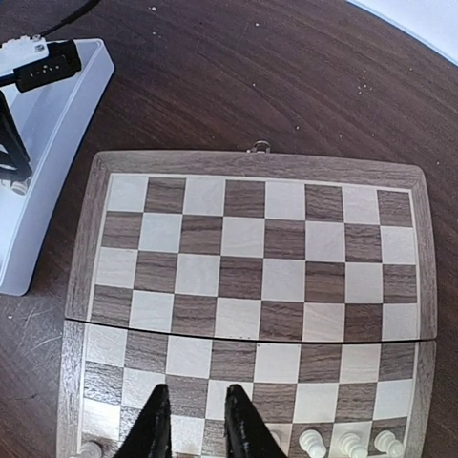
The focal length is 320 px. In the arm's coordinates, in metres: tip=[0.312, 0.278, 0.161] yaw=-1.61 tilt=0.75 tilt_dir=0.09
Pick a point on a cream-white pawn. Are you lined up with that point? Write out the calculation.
Cream-white pawn: pixel (350, 444)
Where the gripper would land, going straight down: (220, 364)
Offset right in the image ≈ 0.092 m
Offset up in the image ≈ -0.067 m
Image right, in the arm's axes = (cos(yaw), sin(yaw)) = (cos(-1.61), sin(-1.61)) = (-0.039, -0.999)
Image up, in the arm's axes = (-sin(yaw), cos(yaw)) = (0.999, -0.039)
Move = offset right × image right + offset up × image up = 0.092 × (-0.039, -0.999) + (-0.067) × (0.999, -0.039) = (-0.071, -0.089) m
Goal = tip + move = (0.312, 0.278) + (-0.071, -0.089) = (0.241, 0.189) m
Length of the move = √((-0.071)² + (-0.089)²) = 0.114 m
Lined up (within 0.02 m)? 0.114 ≥ 0.02, so no
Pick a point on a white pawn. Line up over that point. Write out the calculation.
White pawn: pixel (385, 443)
Where the gripper would land, going straight down: (220, 364)
Offset right in the image ≈ 0.119 m
Offset up in the image ≈ -0.071 m
Image right, in the arm's axes = (cos(yaw), sin(yaw)) = (cos(-1.61), sin(-1.61)) = (-0.039, -0.999)
Image up, in the arm's axes = (-sin(yaw), cos(yaw)) = (0.999, -0.039)
Move = offset right × image right + offset up × image up = 0.119 × (-0.039, -0.999) + (-0.071) × (0.999, -0.039) = (-0.076, -0.116) m
Goal = tip + move = (0.312, 0.278) + (-0.076, -0.116) = (0.236, 0.162) m
Length of the move = √((-0.076)² + (-0.116)²) = 0.139 m
Lined up to begin with (within 0.02 m)? 0.139 ≥ 0.02, so no
